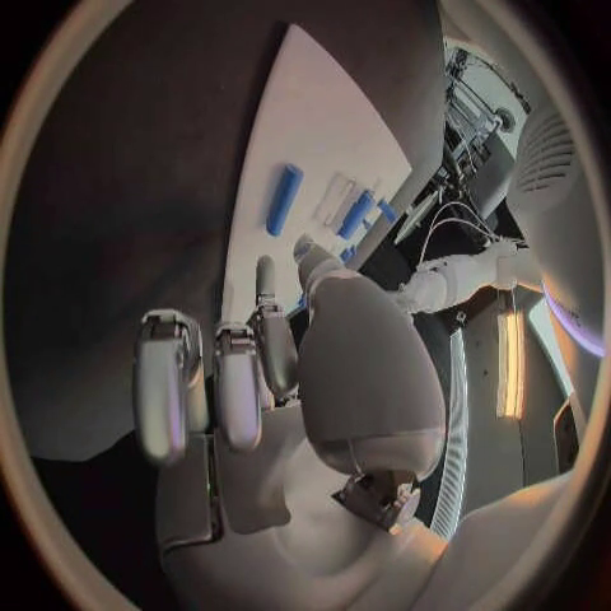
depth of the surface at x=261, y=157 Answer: 3.7 inches.
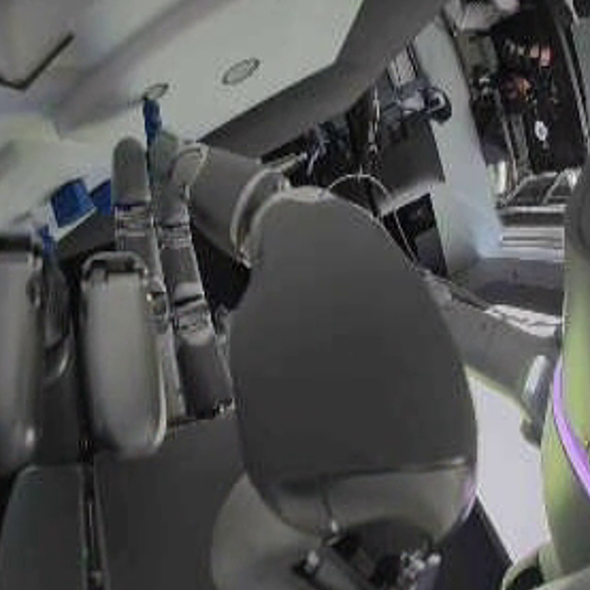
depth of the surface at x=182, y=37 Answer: 3.0 inches.
